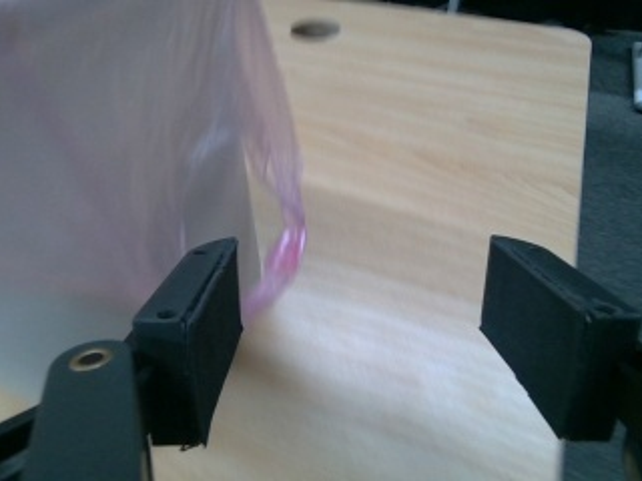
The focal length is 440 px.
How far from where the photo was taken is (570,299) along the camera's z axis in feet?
0.24

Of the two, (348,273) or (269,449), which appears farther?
(348,273)

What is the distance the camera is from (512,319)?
0.296ft

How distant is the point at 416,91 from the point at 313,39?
0.438 ft

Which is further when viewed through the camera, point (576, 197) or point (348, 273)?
point (576, 197)

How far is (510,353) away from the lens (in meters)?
0.09

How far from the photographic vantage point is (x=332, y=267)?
9.07 inches

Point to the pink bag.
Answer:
[83, 171]

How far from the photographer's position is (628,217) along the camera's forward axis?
116.0cm

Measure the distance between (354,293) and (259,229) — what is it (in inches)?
2.70

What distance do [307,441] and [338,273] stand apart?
85mm

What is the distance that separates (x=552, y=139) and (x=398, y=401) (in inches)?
8.70

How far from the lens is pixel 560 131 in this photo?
0.996 feet

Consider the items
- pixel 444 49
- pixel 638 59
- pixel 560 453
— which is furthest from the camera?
pixel 638 59

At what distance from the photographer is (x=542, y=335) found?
3.14 inches

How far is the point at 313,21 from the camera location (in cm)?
44.9

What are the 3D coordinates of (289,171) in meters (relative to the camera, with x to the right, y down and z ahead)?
(-0.020, -0.044, 0.280)

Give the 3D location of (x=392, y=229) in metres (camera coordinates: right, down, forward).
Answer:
(0.040, -0.006, 0.246)
